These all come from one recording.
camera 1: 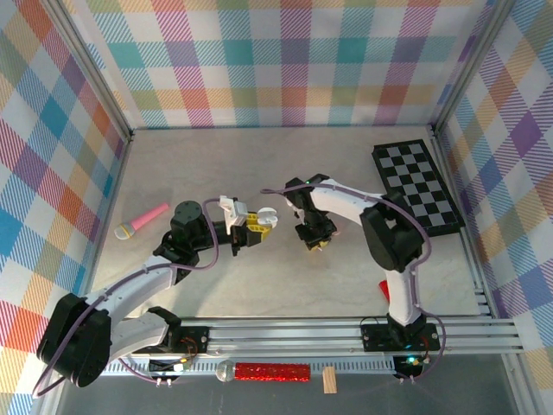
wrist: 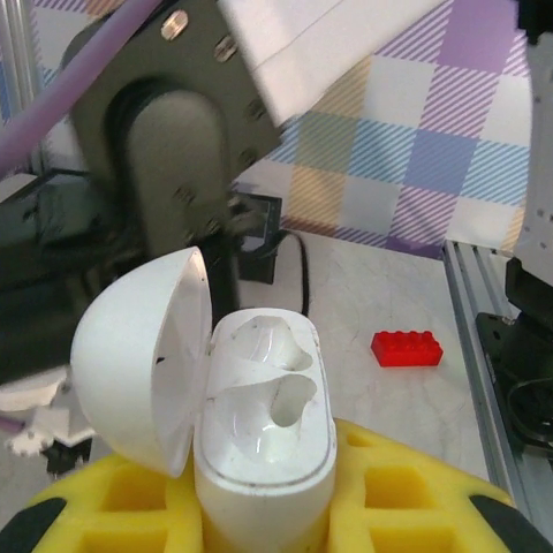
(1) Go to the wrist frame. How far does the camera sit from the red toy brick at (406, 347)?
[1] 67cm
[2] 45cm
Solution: 2
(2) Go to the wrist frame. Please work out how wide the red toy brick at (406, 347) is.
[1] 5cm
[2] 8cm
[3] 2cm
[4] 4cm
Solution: 4
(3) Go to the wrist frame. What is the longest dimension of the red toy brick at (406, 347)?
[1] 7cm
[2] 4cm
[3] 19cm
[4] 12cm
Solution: 1
